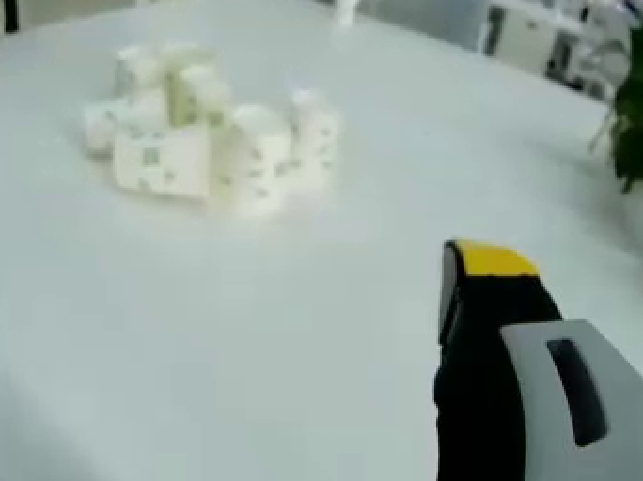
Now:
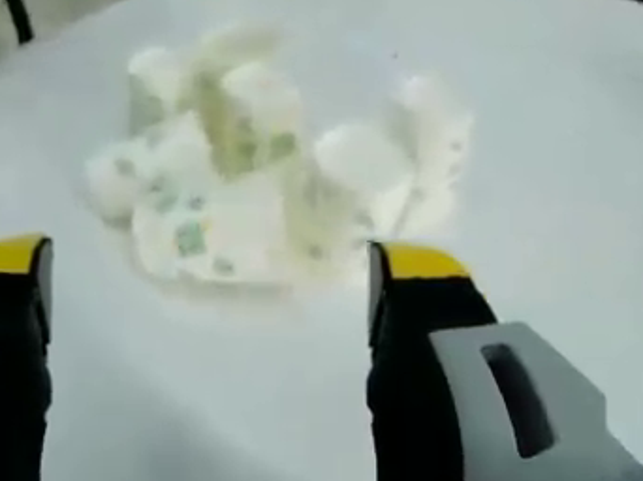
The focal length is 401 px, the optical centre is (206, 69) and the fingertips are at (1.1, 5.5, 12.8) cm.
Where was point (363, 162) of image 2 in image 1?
[260, 124]
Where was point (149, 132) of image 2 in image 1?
[128, 96]
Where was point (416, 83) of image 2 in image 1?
[308, 94]
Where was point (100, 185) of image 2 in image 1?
[94, 124]
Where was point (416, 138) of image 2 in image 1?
[298, 122]
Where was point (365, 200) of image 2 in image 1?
[257, 143]
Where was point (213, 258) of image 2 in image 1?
[164, 170]
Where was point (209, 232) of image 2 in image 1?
[163, 154]
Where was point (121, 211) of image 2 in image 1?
[105, 143]
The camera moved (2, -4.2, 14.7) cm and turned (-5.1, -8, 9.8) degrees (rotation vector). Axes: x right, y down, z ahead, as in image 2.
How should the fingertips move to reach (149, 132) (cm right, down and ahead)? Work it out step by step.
In image 1: (128, 96)
Lens distortion: small
Corrected for the turn = (128, 96) rotated by (5.1, 8, -9.8) degrees = (187, 68)
Shift in y = 68 − 132 = -64 px
Pixels from centre = 68 − 69 = -1 px
Depth = (focal length × move down − pixels from centre × move ahead) ÷ shift = (401 × (-4.2) − (-1) × 14.7) ÷ (-64) = (-1684.2 − (-14.7)) ÷ (-64) = -1669.5 ÷ (-64) = 26.1 cm
Right of the camera = (x − centre x) × depth ÷ focal length = (149 − 206) × 26.1 ÷ 401 = -3.7 cm
Down from the camera = (y − centre y) × depth ÷ focal length = (132 − 69) × 26.1 ÷ 401 = 4.1 cm
From the fingertips = (right, down, depth) − fingertips = (-3.7, 4.1, 26.1) − (1.1, 5.5, 12.8) = (-4.8, -1.4, 13.3) cm
Between the fingers? no
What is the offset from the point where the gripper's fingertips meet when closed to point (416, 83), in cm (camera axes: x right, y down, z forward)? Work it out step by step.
In image 1: (308, 94)
Lens distortion: too large to triangulate
Depth by eye ≈ 23.5 cm
Right of the camera ≈ 13.6 cm
Down from the camera ≈ 0.9 cm
From the fingertips = (right, down, depth) − fingertips = (13.6, 0.9, 23.5) − (1.1, 5.5, 12.8) = (12.5, -4.6, 10.7) cm
Between the fingers? no
